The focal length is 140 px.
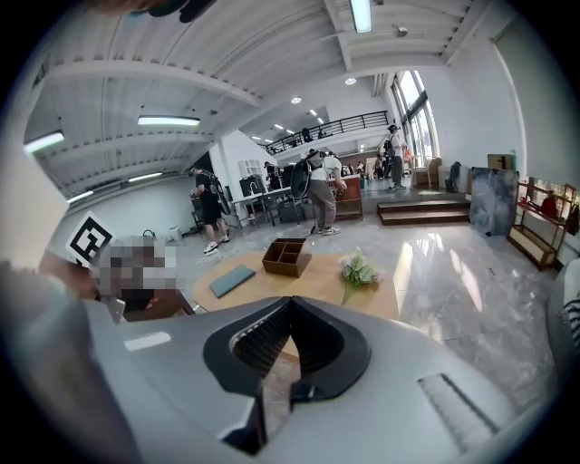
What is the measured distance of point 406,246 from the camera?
1.203 metres

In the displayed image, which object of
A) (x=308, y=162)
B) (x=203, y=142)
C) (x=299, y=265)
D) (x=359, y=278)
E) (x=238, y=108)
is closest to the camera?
(x=359, y=278)

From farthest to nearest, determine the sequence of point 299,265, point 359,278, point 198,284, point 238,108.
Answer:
point 238,108, point 198,284, point 299,265, point 359,278

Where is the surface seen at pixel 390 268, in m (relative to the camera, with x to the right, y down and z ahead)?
(0.841, 0.345, 1.007)

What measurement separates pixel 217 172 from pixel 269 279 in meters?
4.452

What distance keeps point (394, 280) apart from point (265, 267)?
971mm

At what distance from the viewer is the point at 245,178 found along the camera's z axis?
3494 mm

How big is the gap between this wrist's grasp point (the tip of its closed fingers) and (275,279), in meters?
0.515

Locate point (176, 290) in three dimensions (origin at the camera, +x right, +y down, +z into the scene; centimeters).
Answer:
(-86.7, 46.0, 78.3)

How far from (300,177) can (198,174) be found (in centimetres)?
208.8

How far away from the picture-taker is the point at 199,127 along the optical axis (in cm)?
253.3

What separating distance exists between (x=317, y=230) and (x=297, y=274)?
1616mm

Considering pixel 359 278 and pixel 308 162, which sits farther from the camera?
pixel 308 162

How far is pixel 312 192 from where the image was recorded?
68.43 inches

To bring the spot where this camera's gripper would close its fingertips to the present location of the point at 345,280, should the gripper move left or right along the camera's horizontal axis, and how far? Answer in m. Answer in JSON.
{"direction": "right", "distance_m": 0.208}

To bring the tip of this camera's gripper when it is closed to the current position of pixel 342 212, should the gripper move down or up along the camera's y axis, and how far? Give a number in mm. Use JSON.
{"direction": "up", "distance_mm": 355}

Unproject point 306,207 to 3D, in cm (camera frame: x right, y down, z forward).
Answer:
(31.6, -46.4, 299.9)

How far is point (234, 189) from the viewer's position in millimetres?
3613

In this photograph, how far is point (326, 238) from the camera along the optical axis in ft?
6.146

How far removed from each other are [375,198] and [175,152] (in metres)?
5.697

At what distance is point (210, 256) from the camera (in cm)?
221.9

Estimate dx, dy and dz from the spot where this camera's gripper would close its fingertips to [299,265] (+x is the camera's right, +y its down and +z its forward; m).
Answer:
(0.036, 0.101, 0.460)

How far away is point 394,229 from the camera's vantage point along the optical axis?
62.80 inches

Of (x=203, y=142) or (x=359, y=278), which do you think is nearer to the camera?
(x=359, y=278)

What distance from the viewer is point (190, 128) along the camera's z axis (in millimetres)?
2392

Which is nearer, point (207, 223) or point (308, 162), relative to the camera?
point (308, 162)

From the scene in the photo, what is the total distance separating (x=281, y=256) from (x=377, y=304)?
42.4 cm
